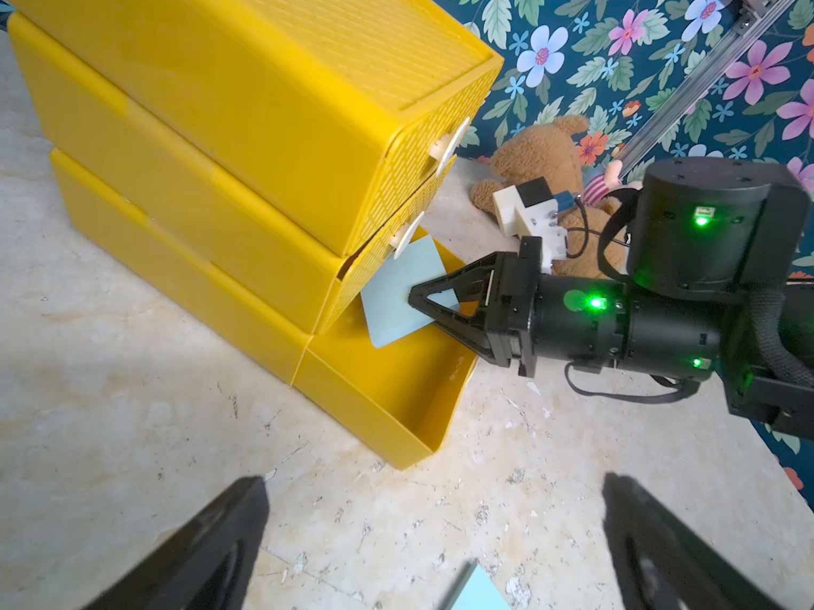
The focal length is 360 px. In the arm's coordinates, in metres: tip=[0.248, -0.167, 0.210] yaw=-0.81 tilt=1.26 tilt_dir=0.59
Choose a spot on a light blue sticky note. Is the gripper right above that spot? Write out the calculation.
Light blue sticky note: pixel (396, 294)
Spot straight below the gripper: (297, 582)
Gap right in the picture ~ 0.017 m
Gap up in the picture ~ 0.163 m
Picture right, in the arm's axes = (cos(yaw), sin(yaw)) = (cos(-0.81), sin(-0.81)) = (0.689, -0.724)
Picture up, in the arm's axes = (-sin(yaw), cos(yaw)) = (0.724, 0.689)
Move = gap right * picture right + gap up * picture up = 0.017 * (0.689, -0.724) + 0.163 * (0.724, 0.689) = (0.130, 0.100) m
Goal = tip + move = (0.248, -0.167) + (0.130, 0.100) = (0.378, -0.067) m
Distance to move = sqrt(0.130**2 + 0.100**2) = 0.164 m
Lined up (within 0.02 m)? 0.164 >= 0.02, so no
